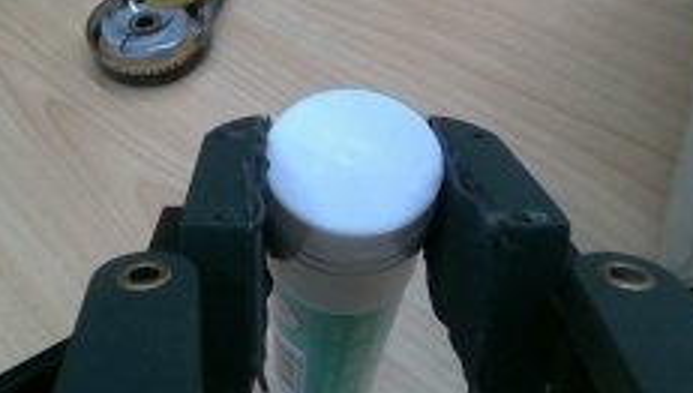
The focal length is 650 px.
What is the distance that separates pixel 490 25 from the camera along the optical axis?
0.874 feet

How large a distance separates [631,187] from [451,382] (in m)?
0.091

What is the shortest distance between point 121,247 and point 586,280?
16.6 centimetres

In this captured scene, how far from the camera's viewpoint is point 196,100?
24.3 cm

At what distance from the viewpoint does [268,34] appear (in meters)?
0.264

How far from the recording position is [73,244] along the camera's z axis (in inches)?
8.18

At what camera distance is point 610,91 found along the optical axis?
0.805ft

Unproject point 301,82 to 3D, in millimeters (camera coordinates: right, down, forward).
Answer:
(-18, -44, 249)

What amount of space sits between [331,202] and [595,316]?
3.5 centimetres

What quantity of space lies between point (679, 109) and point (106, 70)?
0.711 ft

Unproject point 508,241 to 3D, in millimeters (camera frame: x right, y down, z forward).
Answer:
(18, 5, 77)

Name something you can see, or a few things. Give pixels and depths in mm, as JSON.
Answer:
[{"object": "white-capped glue stick", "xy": [349, 223], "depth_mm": 87}, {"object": "tape dispenser", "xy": [154, 28], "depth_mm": 247}]

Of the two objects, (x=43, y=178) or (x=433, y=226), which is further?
(x=43, y=178)

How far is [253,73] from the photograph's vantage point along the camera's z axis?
0.251 metres

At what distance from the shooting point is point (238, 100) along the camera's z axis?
0.243 metres

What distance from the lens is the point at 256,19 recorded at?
269 millimetres

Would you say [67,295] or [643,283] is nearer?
[643,283]

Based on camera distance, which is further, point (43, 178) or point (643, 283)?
point (43, 178)
